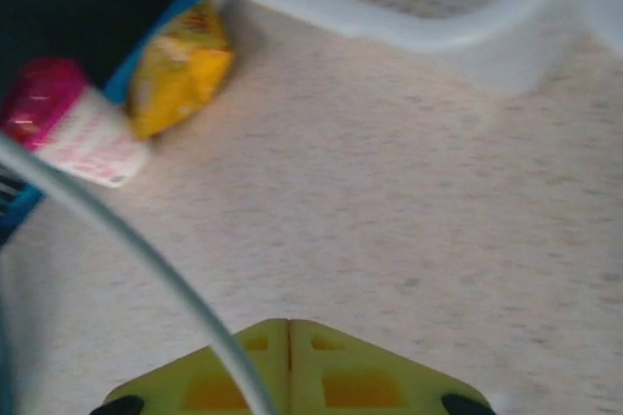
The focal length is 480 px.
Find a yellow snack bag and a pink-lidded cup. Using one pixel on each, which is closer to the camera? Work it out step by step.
Yellow snack bag: at (179, 73), depth ~ 39.8 cm
Pink-lidded cup: at (55, 114), depth ~ 36.0 cm
Comparison: 36.0 < 39.8
Closer to the camera: pink-lidded cup
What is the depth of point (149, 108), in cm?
39.9
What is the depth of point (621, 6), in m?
0.133
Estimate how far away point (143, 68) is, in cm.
41.8
